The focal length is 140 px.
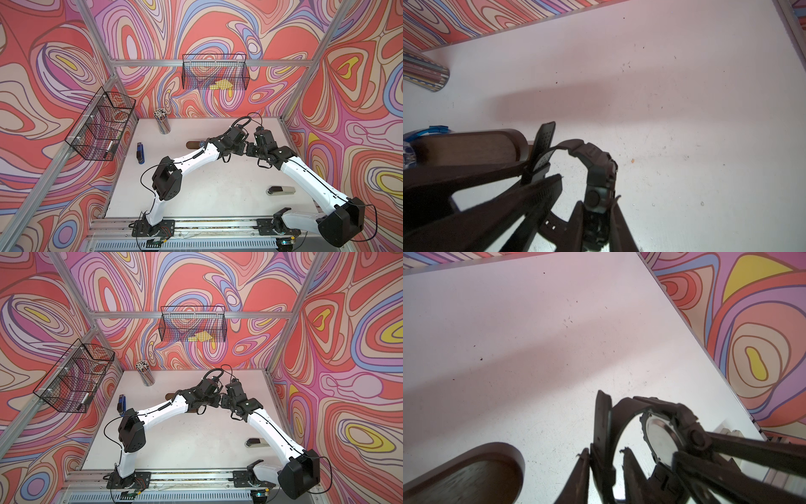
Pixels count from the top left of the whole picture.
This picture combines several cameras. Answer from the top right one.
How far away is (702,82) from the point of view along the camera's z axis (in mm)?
305

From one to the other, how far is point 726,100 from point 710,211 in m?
0.191

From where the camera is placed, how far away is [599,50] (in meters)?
0.363

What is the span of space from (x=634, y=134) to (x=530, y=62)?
13.09 inches

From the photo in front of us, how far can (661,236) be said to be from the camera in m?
0.250

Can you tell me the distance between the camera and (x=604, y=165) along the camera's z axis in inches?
4.03

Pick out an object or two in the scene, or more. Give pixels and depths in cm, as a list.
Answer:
- watch case (599,175): 9.7 cm

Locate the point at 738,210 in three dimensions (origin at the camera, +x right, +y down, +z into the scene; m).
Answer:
(0.216, 0.128, 0.245)

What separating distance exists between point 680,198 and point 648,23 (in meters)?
0.368

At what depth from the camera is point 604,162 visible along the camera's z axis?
0.106 meters

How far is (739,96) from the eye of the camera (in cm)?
28.7

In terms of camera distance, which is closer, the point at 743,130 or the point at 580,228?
the point at 580,228

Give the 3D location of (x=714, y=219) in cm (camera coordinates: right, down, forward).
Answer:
(17.9, 14.4, 24.6)

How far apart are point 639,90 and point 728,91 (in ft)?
0.556

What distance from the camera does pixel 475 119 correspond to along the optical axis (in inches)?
14.58

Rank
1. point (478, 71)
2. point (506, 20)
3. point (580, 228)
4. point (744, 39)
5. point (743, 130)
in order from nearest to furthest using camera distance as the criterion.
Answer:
point (580, 228) → point (743, 130) → point (744, 39) → point (478, 71) → point (506, 20)

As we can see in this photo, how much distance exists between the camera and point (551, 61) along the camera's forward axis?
37.8 cm

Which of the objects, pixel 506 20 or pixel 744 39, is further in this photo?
pixel 506 20
